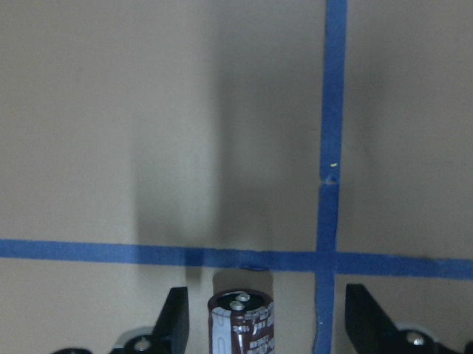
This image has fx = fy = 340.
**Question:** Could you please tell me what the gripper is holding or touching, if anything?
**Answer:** The gripper does not appear to be holding anything; its fingers are open on either side of a dark cylinder.

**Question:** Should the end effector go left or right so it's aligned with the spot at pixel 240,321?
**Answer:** Left.

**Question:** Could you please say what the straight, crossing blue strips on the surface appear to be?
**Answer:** Strips of blue tape

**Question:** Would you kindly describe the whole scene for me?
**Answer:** A plain greyish-beige surface is marked with a horizontal and a vertical blue line that cross toward the right. A dark cylinder with a shiny metallic top and printed markings stands near the bottom edge. Black gripper parts are visible on both sides of it, and soft shadows fall across the surface.

